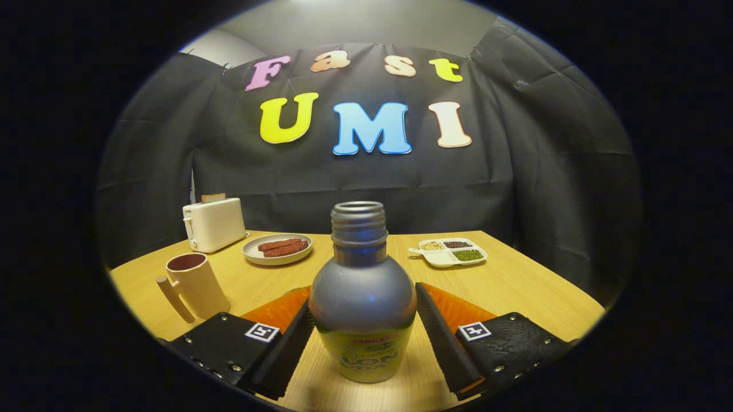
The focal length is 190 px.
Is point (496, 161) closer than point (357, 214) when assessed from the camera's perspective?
No

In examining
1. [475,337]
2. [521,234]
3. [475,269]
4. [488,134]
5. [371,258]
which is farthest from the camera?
[488,134]

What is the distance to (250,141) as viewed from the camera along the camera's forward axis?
28.40 inches

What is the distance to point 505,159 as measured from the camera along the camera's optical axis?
667 mm

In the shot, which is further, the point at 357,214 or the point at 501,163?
the point at 501,163

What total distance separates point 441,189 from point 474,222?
22.0 centimetres

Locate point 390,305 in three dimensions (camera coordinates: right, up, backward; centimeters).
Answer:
(1.1, -5.8, -9.1)

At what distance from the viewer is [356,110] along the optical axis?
2.337 ft

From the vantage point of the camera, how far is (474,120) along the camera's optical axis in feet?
2.314

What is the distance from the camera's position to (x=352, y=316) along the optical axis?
8.6 cm

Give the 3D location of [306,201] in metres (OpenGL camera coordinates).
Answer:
(-0.270, 0.059, -0.746)

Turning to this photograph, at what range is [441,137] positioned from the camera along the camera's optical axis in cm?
72.1

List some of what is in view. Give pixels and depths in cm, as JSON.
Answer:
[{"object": "cream two-slot toaster", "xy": [213, 224], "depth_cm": 42.1}, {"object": "light wooden worktop", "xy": [516, 281], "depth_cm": 25.4}]

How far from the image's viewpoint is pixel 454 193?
725 millimetres

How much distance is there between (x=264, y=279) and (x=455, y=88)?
1188 millimetres

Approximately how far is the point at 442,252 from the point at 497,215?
471mm

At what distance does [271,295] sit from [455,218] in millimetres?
717

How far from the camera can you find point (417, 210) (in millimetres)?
744
